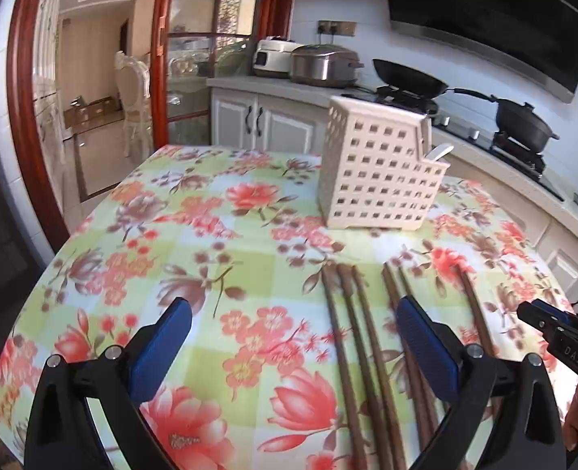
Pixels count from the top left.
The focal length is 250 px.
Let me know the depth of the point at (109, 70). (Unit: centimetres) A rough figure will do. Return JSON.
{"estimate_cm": 340}
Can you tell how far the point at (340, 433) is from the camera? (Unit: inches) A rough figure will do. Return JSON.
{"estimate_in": 5}
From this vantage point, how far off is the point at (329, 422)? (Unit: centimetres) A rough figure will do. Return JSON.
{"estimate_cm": 14}
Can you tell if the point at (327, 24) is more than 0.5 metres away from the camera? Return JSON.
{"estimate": true}
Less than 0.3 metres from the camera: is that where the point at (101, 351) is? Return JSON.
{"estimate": true}
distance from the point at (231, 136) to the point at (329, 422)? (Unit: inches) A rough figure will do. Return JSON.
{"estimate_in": 49}
